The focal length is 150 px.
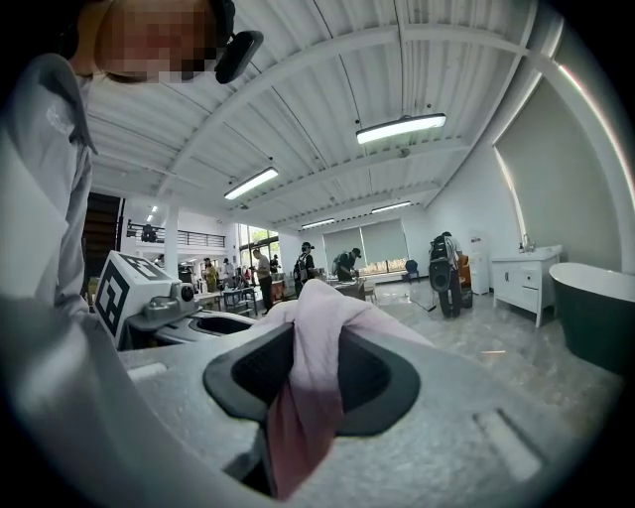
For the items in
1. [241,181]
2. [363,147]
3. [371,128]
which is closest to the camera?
[371,128]

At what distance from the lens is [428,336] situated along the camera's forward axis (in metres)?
1.472

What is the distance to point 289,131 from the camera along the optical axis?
1.670 metres

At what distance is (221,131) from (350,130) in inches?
67.77

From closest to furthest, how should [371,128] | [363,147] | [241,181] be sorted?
[371,128]
[363,147]
[241,181]

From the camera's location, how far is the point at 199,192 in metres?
2.566

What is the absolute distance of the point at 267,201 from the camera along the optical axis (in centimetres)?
318.9

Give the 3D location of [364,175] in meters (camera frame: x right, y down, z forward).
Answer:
(1.087, -1.630, 2.948)

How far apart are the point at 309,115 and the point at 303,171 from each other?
1181 mm

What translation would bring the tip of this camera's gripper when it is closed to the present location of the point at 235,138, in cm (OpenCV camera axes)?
(-103.9, -154.8, 147.8)

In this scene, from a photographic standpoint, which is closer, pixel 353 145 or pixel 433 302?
pixel 353 145

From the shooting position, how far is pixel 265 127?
1535mm

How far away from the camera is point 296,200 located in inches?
148.79

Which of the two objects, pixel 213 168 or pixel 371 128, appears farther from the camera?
pixel 213 168

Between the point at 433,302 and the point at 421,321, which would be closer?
the point at 421,321

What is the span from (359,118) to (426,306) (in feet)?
10.981

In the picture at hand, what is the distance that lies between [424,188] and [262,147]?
4010 mm

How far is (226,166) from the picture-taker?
2068 mm

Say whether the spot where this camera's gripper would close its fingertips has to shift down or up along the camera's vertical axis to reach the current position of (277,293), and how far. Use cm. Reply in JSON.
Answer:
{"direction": "down", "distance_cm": 132.1}

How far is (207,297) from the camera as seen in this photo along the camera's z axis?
254.6 cm

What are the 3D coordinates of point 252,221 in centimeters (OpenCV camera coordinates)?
(-178.7, -83.3, 411.7)

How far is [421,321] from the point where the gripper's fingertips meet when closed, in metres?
2.675

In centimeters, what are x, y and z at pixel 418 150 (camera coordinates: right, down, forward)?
(174.4, -168.3, 193.7)

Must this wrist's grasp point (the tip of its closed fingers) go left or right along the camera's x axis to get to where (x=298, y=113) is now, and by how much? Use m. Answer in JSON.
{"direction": "left", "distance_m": 0.185}

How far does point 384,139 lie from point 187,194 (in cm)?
386.1

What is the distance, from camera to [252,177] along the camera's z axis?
210.7 cm

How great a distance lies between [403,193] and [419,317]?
10.350 feet
